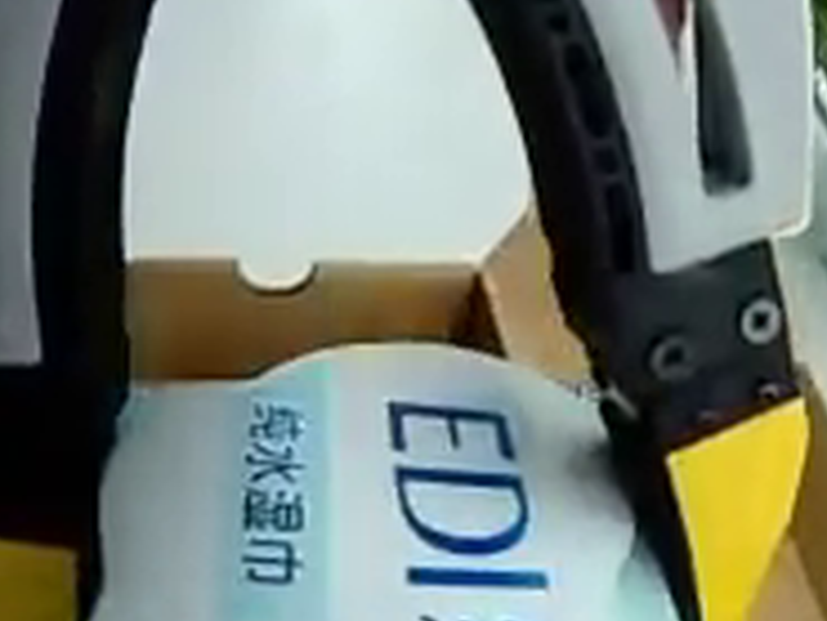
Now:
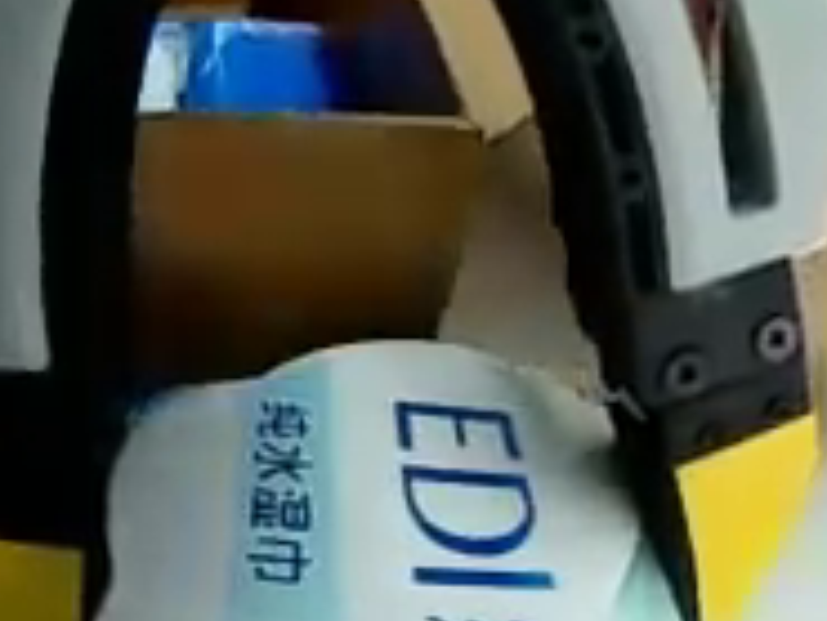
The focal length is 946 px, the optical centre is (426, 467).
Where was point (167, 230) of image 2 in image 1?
out of view
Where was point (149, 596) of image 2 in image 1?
moved
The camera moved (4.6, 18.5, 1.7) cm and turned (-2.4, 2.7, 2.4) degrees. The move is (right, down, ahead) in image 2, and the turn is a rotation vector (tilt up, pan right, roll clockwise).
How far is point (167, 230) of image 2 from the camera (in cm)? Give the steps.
Same point in image 1: out of view, so can't triangulate
Depth by eye ≈ 15.0 cm
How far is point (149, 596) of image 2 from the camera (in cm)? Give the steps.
Same point in image 1: it moved, so can't triangulate
Depth by eye ≈ 10.0 cm
